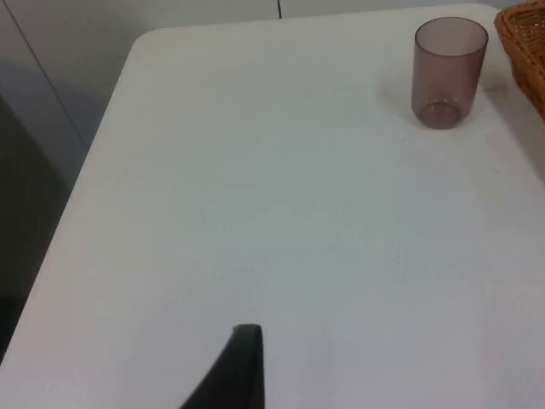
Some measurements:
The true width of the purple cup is 2.5 inches.
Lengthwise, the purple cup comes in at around 4.4 inches.
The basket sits 20.9 inches from the camera.
